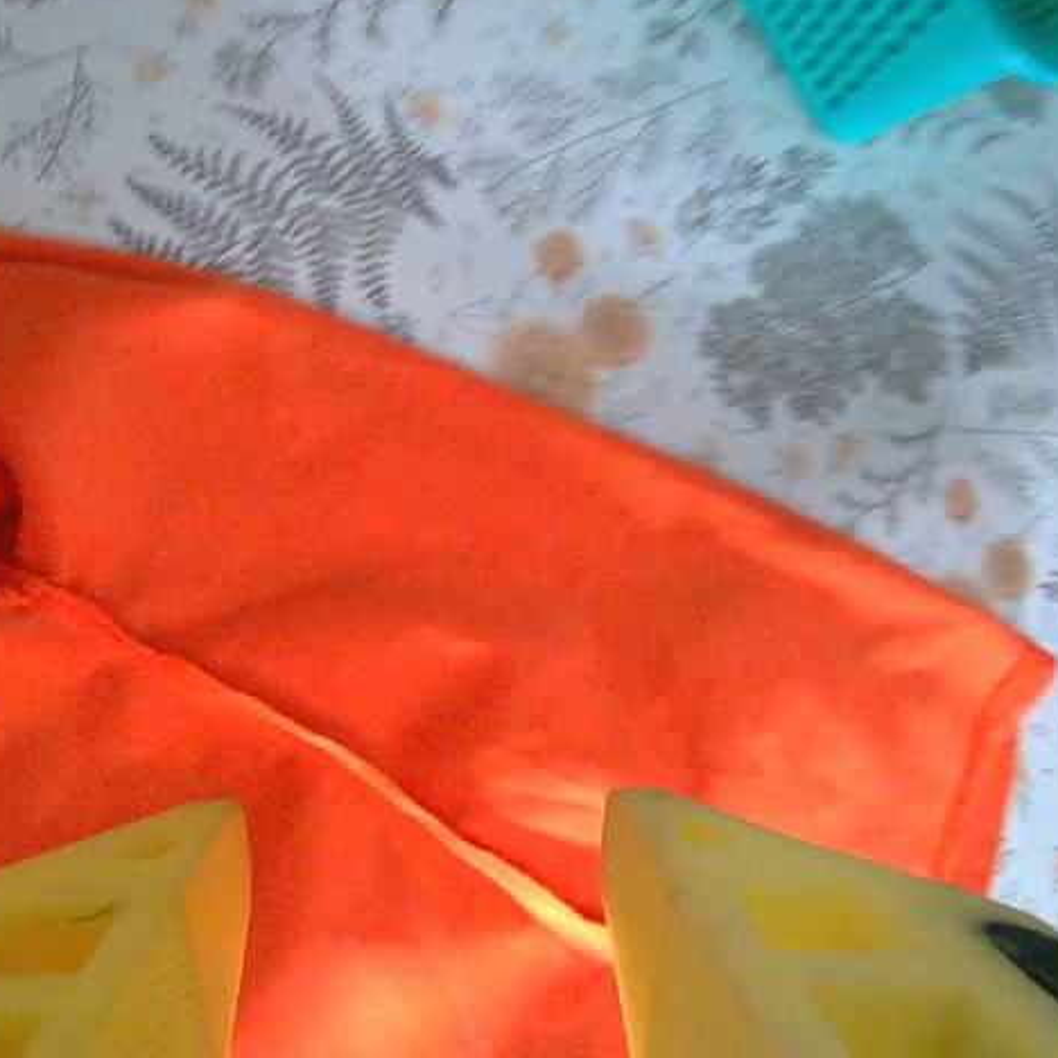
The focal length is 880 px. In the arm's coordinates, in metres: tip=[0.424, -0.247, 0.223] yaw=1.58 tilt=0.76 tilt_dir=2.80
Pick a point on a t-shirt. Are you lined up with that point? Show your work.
T-shirt: pixel (358, 516)
Going straight down, the gripper lands at: (242, 784)
Error right in the image ≈ 0.037 m
Error up in the image ≈ 0.083 m
Image right, in the arm's axes = (cos(yaw), sin(yaw)) = (cos(1.58), sin(1.58)) = (-0.009, 1.000)
Image up, in the arm's axes = (-sin(yaw), cos(yaw)) = (-1.000, -0.009)
Move = error right · image right + error up · image up = 0.037 · (-0.009, 1.000) + 0.083 · (-1.000, -0.009) = (-0.083, 0.036) m
Goal = tip + move = (0.424, -0.247) + (-0.083, 0.036) = (0.341, -0.211) m
Length of the move = √((-0.083)² + 0.036²) = 0.090 m
Lined up (within 0.02 m)? 0.090 ≥ 0.02, so no
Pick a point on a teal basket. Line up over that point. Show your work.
Teal basket: pixel (909, 41)
Going straight down, the gripper lands at: (242, 784)
Error right in the image ≈ 0.252 m
Error up in the image ≈ 0.281 m
Image right, in the arm's axes = (cos(yaw), sin(yaw)) = (cos(1.58), sin(1.58)) = (-0.009, 1.000)
Image up, in the arm's axes = (-sin(yaw), cos(yaw)) = (-1.000, -0.009)
Move = error right · image right + error up · image up = 0.252 · (-0.009, 1.000) + 0.281 · (-1.000, -0.009) = (-0.283, 0.249) m
Goal = tip + move = (0.424, -0.247) + (-0.283, 0.249) = (0.141, 0.002) m
Length of the move = √((-0.283)² + 0.249²) = 0.377 m
Lined up before moving (within 0.02 m)? 0.377 ≥ 0.02, so no
